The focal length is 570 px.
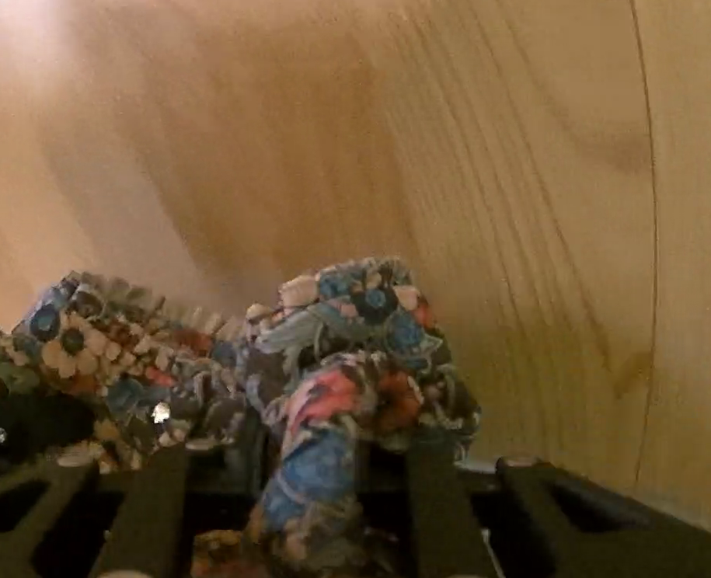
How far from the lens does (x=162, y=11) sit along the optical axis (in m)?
0.157

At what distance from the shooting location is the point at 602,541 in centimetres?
6.5

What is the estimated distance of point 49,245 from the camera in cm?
25.1

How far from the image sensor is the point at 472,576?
61 millimetres

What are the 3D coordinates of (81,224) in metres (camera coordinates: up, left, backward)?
(0.028, 0.119, -0.232)

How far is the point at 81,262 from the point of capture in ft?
0.804

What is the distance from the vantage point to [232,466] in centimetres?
9.2

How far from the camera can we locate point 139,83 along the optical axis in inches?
6.91

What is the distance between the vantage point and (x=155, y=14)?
158 mm

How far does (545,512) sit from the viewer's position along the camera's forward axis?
0.237ft

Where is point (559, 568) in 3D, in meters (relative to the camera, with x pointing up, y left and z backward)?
(-0.033, -0.025, -0.061)
